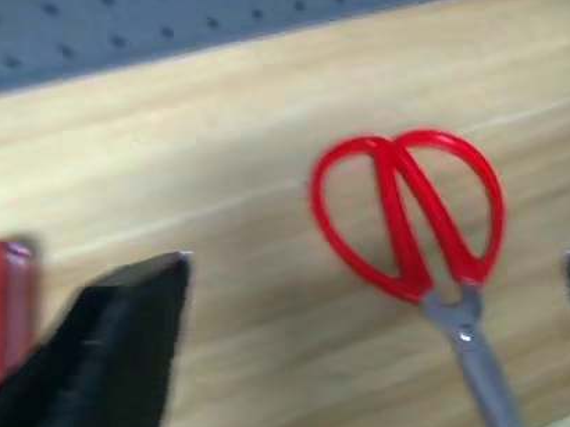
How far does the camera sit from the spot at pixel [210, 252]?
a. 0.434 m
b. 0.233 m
b.
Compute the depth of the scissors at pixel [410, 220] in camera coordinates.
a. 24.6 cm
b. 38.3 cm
a.
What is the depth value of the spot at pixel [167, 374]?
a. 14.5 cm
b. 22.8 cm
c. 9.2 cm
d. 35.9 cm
c.
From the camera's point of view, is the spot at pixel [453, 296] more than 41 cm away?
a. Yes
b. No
b.
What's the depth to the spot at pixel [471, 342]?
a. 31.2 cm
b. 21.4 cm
b.
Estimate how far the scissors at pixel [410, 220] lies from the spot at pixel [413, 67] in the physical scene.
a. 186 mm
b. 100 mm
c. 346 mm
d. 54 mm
b.
